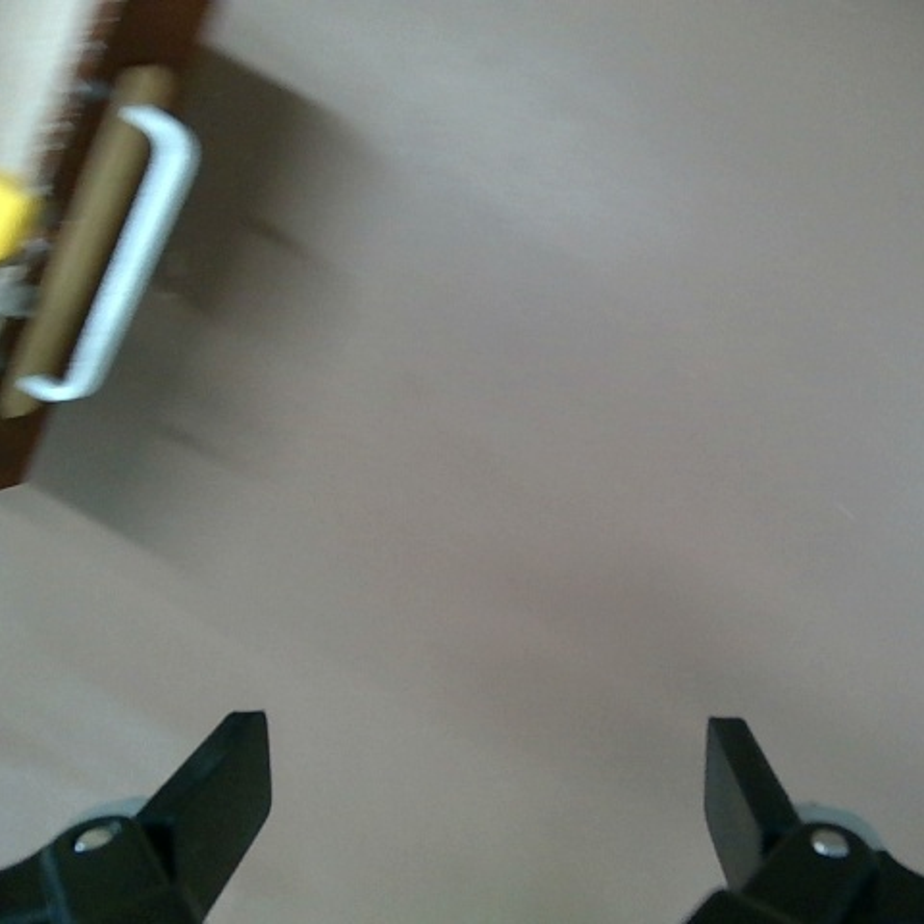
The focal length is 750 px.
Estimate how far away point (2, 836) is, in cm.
65.4
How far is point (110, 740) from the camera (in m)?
0.625
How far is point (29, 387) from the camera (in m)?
0.424
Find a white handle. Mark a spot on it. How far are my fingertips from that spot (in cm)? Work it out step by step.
Where the fingertips would meet: pixel (494, 736), depth ≈ 16.4 cm
White handle: pixel (174, 145), depth ≈ 41.7 cm
Forward = object depth − fingertip depth = 41.7 − 16.4 = 25.3 cm
Right of the fingertips ≈ -19.8 cm
Down from the fingertips ≈ -24.0 cm
Straight-line distance = √(forward² + right² + down²) = √(25.3² + (-19.8)² + (-24.0)²) = 40.1 cm
